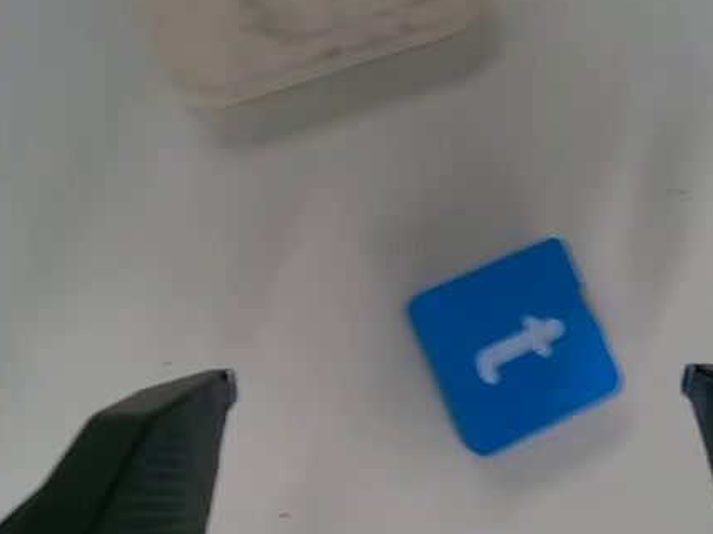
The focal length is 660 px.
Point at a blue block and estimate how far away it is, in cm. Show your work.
Pixel: (511, 336)
Opposite edges: (481, 268), (550, 426)
Size in the image = sqrt((550 - 481)^2 + (426 - 268)^2) = 172 px
Actual size: about 3.3 cm
Distance = focal length * actual size / size in the image = 660 * 3.3 / 172 = 12.7 cm
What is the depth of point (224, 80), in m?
0.131
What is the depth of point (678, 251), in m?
0.143
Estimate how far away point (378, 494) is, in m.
0.131
